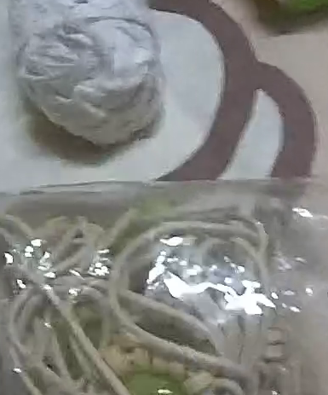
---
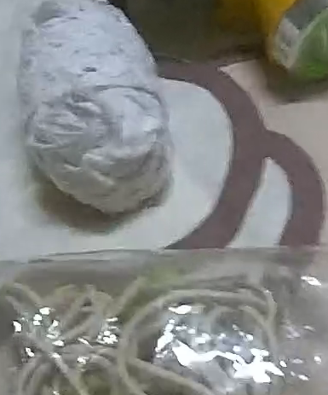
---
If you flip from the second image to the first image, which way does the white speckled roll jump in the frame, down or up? up
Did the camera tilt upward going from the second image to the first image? no
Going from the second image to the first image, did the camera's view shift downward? yes
